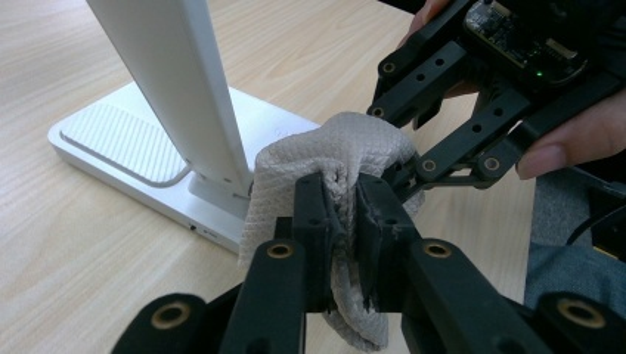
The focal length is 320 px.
Euclidean the grey-white waffle cloth at <347, 145>–point <341, 276> (cm) = 3.9
the grey-white waffle cloth at <347, 145> distance from viewpoint (cm) = 10.0
point <341, 276> range from camera (cm) = 9.1
direct distance point <43, 285>–point <389, 154> (cm) = 18.6
point <462, 151> depth estimate (cm) = 12.6
depth reading for point <532, 52> (cm) = 12.0
closest between point <203, 283> and point <389, 154> = point <389, 154>
